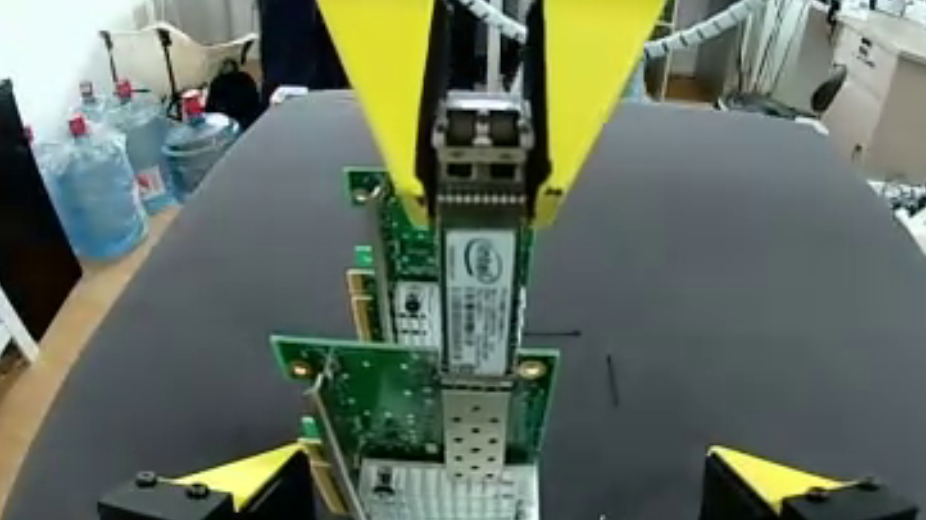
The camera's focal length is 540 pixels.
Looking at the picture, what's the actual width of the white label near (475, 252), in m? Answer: 0.013
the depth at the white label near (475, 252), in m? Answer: 0.099
